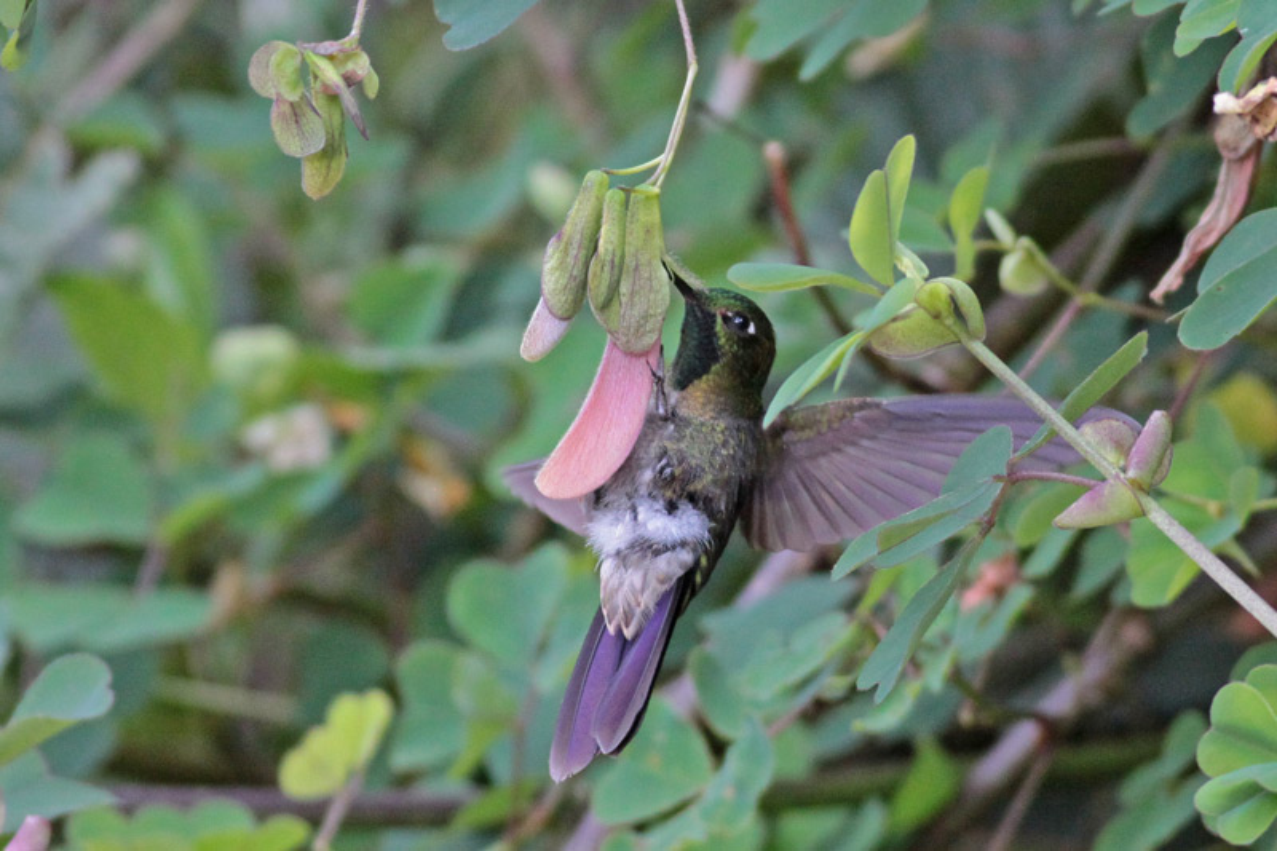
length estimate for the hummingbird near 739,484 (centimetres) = 10.4
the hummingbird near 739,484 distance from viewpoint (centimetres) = 36.3
